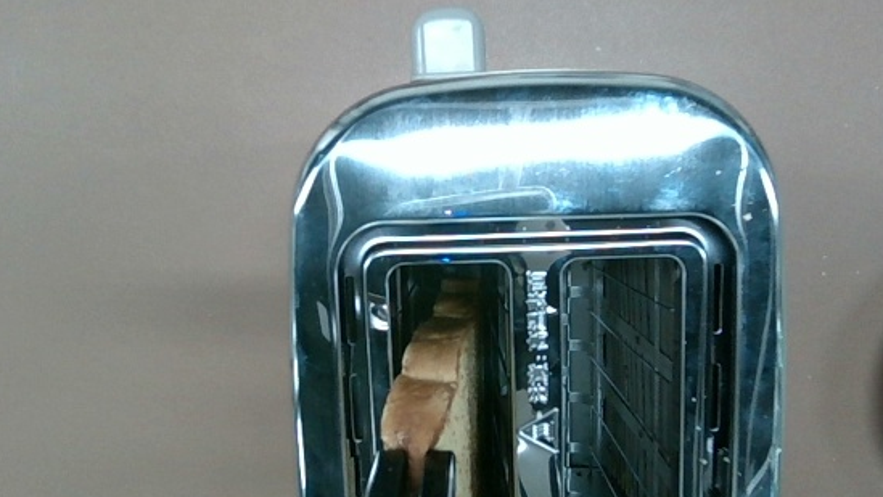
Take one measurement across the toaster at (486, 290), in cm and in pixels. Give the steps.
Real size: about 15.3 cm
Edge pixels: (293, 241), (782, 367)
Apparent size = sqrt((782 - 293)^2 + (367 - 241)^2) = 505 px
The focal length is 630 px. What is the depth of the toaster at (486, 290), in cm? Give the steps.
Distance = focal length * real size / apparent size = 630 * 15.3 / 505 = 19.1 cm
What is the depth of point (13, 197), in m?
0.367
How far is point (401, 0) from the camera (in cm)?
35.2
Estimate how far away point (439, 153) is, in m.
0.180
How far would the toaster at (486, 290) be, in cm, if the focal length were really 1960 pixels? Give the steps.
Distance = focal length * real size / apparent size = 1960 * 15.3 / 505 = 59.4 cm
